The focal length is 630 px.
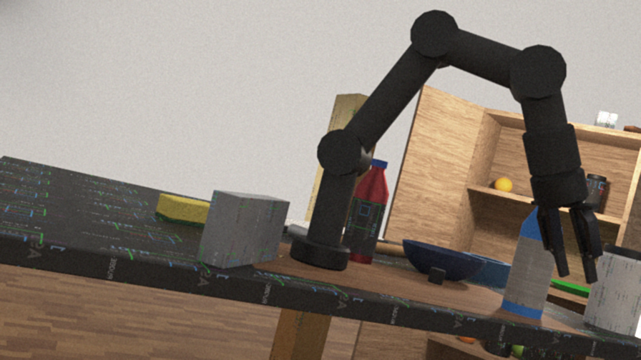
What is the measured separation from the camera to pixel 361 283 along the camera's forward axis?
0.898 meters

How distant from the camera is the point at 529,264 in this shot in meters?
0.985

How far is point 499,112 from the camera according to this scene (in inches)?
85.10

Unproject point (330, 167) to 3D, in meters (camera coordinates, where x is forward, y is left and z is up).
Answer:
(0.946, -0.014, 0.019)

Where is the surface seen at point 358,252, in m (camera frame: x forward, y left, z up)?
(1.120, -0.067, -0.129)

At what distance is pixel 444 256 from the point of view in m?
1.155

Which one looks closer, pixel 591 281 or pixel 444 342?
pixel 591 281

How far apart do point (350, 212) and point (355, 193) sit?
3.6 centimetres

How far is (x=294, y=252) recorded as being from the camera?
95.6 centimetres

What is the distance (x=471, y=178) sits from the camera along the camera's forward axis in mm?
2213

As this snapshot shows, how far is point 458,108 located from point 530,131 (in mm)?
1307

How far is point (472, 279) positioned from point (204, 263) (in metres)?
0.758

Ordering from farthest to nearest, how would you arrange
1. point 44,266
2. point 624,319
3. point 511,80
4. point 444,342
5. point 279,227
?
1. point 444,342
2. point 624,319
3. point 279,227
4. point 511,80
5. point 44,266

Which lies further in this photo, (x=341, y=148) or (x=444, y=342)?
(x=444, y=342)

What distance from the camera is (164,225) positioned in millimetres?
978

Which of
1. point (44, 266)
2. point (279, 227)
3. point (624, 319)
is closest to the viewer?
point (44, 266)

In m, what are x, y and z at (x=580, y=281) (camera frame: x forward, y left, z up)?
(2.212, -0.911, -0.355)

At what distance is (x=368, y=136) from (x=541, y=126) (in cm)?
24.8

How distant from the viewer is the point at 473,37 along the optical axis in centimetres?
89.3

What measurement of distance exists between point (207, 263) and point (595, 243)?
19.63 inches

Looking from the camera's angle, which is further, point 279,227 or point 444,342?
point 444,342

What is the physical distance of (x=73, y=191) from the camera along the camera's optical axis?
43.85 inches

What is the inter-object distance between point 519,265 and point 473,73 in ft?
1.041
